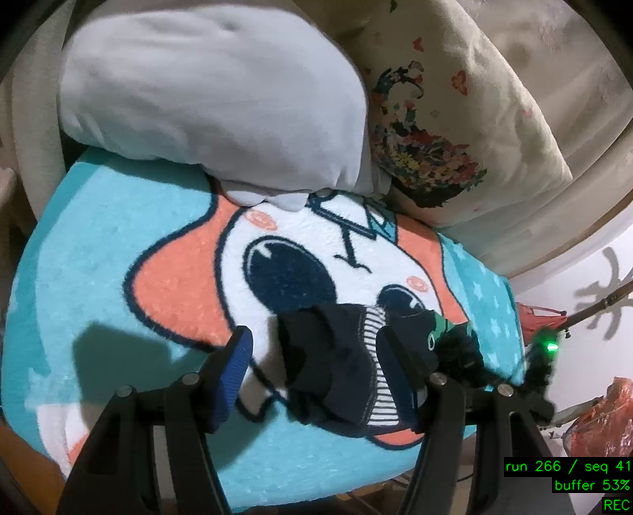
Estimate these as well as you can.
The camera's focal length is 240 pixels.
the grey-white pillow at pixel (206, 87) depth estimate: 14 cm
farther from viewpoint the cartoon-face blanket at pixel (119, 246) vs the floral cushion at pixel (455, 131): The floral cushion
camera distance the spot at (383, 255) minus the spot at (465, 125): 14 cm
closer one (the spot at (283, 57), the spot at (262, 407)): The spot at (283, 57)
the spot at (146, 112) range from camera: 13 cm
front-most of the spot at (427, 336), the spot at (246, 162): The spot at (246, 162)
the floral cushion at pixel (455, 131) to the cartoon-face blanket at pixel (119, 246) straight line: 36 cm
